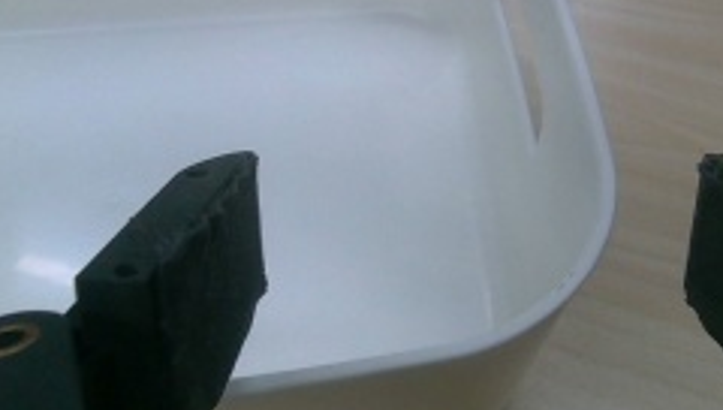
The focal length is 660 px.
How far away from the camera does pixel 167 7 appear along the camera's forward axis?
0.270 metres

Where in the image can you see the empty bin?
(573, 161)

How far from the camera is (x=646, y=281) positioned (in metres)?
0.207

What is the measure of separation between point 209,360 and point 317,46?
0.201 meters

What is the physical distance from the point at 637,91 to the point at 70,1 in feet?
0.763

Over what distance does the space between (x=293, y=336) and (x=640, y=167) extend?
0.443 feet

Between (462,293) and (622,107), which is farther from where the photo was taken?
(622,107)

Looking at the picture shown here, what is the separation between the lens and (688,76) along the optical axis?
0.250m

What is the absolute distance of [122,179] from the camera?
23.4 cm

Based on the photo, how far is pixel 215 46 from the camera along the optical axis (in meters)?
0.268

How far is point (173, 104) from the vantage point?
9.97 inches

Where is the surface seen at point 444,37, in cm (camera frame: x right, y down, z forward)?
(3.4, -6.8, 26.0)

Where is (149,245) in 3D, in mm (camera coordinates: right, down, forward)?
(-24, 4, 77)

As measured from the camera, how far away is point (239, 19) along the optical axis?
0.897 feet

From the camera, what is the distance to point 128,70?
0.867ft

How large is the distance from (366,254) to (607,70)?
12.8 cm

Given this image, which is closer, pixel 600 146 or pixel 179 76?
pixel 600 146

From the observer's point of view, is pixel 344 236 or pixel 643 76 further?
pixel 643 76
